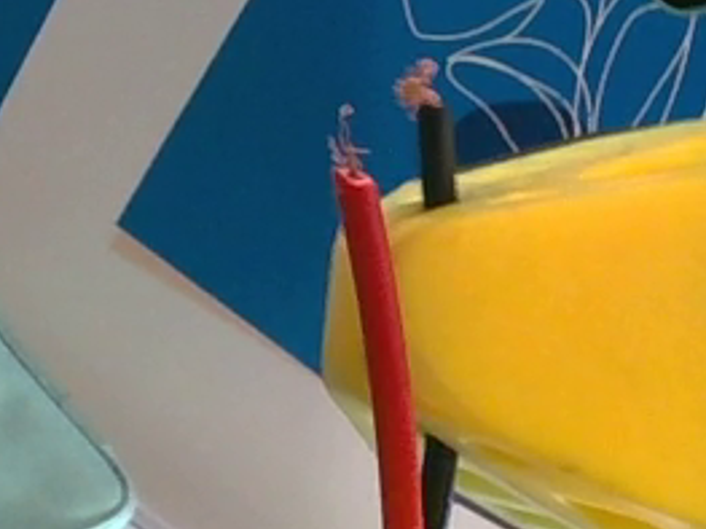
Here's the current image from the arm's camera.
**Tell me the distance from the viewpoint to the spot at 291,256.**
Along the camera's viewing axis, the spot at 291,256 is 27.6 inches out.

**What depth does the camera see the spot at 234,189 at?**
The z-distance from the camera to the spot at 234,189 is 27.5 inches.

**Distance of the spot at 667,146 from the lens?**
The photo places the spot at 667,146 at a depth of 4.2 inches.

**dist the spot at 20,328 to the spot at 291,256?**
The vector from the spot at 20,328 to the spot at 291,256 has a length of 8.5 inches.

